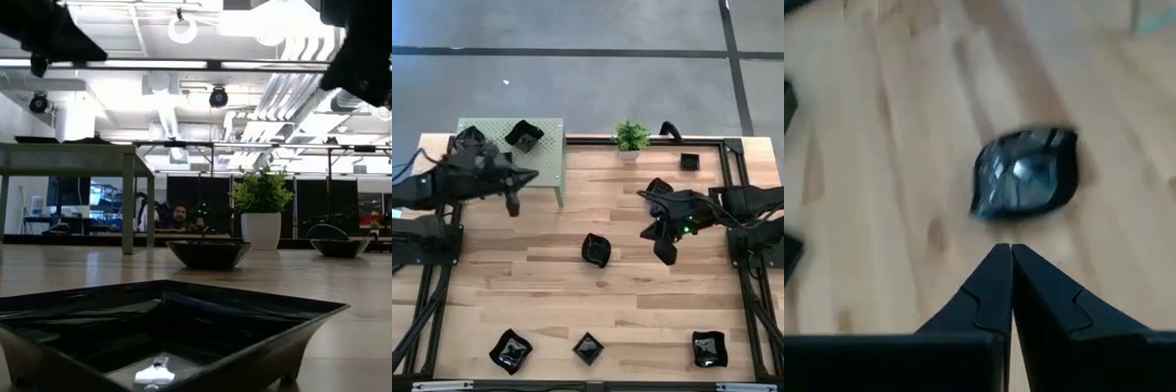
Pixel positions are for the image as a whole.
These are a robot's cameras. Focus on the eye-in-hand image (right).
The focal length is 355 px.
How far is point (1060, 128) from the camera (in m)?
0.29
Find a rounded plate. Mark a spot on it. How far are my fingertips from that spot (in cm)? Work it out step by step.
Where the fingertips would meet: at (1015, 255), depth ≈ 10.9 cm
Rounded plate: at (1026, 175), depth ≈ 28.5 cm
Ahead = object depth - fingertip depth = 28.5 - 10.9 = 17.6 cm
Right of the fingertips ≈ 2.6 cm
Down from the fingertips ≈ -3.4 cm
Total distance = √(ahead² + right² + down²) = √(17.6² + 2.6² + (-3.4)²) = 18.1 cm
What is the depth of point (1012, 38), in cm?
38.5
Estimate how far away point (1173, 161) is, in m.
0.28
